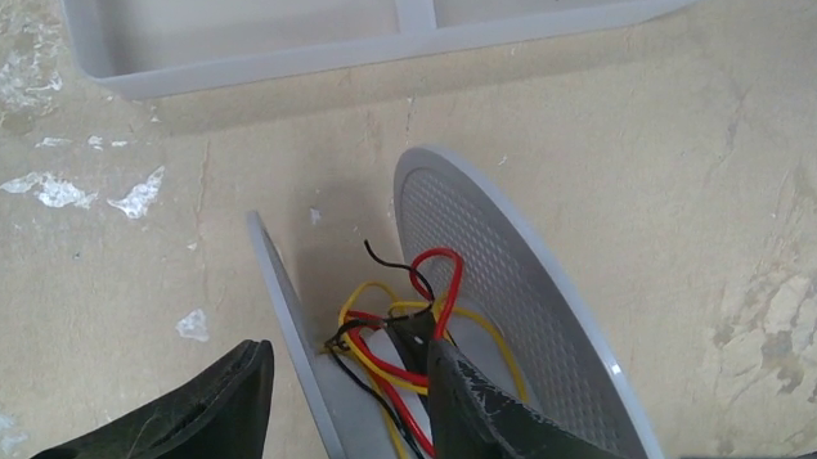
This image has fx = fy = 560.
Operator: Is the separation between the translucent tray at pixel <211, 16> and the tool tip below 0.5 m? Answer yes or no.
Robot: Yes.
